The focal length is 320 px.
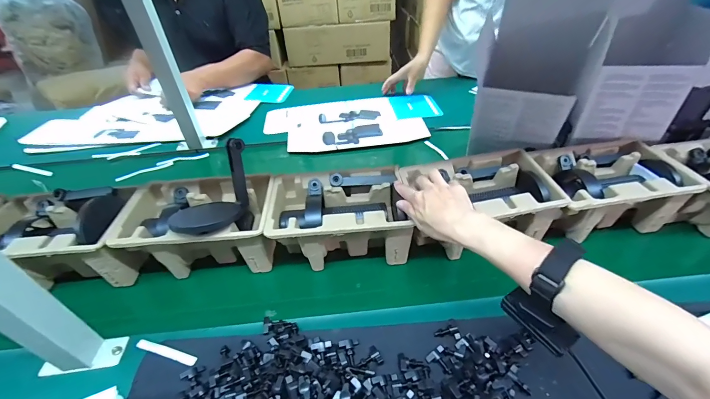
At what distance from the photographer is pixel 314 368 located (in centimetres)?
38.2

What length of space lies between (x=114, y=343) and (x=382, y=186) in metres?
0.442

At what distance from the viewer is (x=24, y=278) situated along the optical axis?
34.6cm

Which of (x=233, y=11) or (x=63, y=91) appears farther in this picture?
(x=63, y=91)

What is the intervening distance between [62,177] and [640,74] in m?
1.191

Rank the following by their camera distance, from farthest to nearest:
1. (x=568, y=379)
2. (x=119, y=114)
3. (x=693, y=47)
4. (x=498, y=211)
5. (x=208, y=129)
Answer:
(x=119, y=114) > (x=208, y=129) > (x=693, y=47) > (x=498, y=211) > (x=568, y=379)

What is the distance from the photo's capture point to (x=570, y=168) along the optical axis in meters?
0.549

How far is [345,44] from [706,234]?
134.9cm

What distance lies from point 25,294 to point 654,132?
0.958 metres

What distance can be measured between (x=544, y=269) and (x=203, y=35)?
1222mm

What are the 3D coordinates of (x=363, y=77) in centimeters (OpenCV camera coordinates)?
(4.0, -58.0, 153.6)

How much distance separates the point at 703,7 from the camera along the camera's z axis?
0.527 m

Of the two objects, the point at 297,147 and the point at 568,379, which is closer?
the point at 568,379

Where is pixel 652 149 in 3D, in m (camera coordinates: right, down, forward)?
(0.512, -0.086, 0.555)

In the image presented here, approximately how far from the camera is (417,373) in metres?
0.390

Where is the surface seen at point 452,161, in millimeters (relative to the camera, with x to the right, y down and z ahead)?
(172, -67, 567)

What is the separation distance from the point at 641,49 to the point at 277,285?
84.9 cm

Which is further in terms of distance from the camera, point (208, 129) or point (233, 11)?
point (233, 11)

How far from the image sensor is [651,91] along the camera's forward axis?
540 millimetres

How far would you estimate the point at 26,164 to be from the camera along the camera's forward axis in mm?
793

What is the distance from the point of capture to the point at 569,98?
20.07 inches

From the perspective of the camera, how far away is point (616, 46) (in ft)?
2.315

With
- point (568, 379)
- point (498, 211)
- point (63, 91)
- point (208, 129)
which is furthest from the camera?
point (63, 91)
